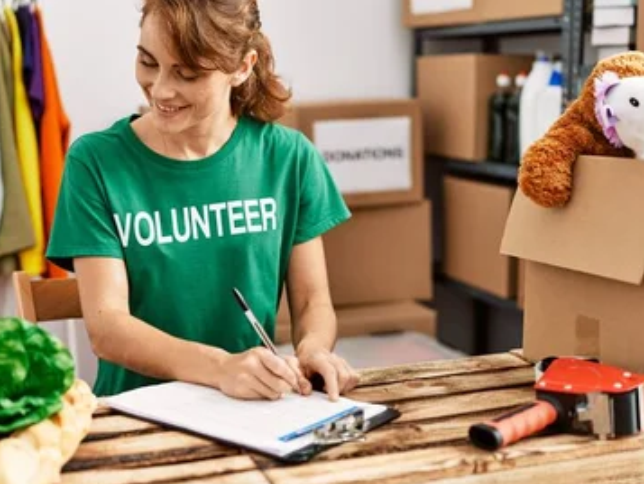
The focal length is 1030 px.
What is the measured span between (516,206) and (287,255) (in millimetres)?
552

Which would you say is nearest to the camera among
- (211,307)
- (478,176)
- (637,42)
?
(211,307)

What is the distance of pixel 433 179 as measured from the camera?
379 cm

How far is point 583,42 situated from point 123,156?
5.14 ft

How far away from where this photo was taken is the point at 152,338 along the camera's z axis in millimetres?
1515

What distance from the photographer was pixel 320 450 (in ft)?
3.65

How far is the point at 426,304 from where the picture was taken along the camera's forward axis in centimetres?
381

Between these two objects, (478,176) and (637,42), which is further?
(478,176)

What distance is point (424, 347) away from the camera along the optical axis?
3302mm

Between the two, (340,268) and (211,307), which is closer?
(211,307)

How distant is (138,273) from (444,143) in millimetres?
1946

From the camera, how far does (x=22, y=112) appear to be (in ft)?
9.66

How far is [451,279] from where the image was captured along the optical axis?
3.53m

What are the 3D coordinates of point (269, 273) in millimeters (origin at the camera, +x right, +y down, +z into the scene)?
(-91, 55, 1792)

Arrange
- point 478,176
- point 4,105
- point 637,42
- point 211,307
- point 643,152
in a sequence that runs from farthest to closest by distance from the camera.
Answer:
point 478,176, point 4,105, point 637,42, point 211,307, point 643,152

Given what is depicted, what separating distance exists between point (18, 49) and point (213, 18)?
157 cm

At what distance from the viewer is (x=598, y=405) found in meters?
1.16

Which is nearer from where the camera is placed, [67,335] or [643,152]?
[643,152]

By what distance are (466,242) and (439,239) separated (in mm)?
303

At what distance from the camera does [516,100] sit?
10.4 ft

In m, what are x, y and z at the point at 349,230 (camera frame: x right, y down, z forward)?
(0.09, -0.04, 3.31)

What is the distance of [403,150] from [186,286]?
1743 mm

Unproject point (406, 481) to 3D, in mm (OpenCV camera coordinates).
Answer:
(87, 246, 1058)
